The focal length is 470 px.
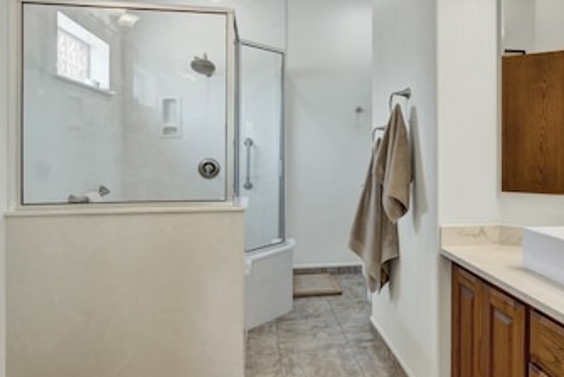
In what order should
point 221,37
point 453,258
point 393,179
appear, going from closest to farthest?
1. point 453,258
2. point 393,179
3. point 221,37

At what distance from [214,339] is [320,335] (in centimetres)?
87

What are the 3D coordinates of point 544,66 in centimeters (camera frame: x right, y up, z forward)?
(114, 53, 185)

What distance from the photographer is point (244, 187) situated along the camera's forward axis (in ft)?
13.2

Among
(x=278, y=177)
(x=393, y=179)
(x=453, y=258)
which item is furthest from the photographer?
(x=278, y=177)

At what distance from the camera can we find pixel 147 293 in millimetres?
2630

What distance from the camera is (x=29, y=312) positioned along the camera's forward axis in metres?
2.61

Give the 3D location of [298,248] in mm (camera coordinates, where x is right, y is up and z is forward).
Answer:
(194, -558, 4633)

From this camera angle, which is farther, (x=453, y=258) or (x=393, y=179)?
(x=393, y=179)

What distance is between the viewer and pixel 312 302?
3934 millimetres

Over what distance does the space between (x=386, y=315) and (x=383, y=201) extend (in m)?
0.86

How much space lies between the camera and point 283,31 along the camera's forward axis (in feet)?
14.6

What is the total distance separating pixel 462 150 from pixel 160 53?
1904mm

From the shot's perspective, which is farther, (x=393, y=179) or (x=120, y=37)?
(x=120, y=37)

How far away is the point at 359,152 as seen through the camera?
460 centimetres

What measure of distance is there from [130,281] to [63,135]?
92 centimetres

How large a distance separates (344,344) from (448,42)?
2015 mm

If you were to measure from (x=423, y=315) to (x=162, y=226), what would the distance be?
1401mm

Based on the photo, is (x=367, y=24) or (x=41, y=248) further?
(x=367, y=24)

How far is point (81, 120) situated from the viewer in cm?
290

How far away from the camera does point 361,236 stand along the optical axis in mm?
2846

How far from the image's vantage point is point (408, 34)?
2.32 metres

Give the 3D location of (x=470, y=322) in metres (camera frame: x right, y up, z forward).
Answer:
(0.75, -0.53, 1.83)
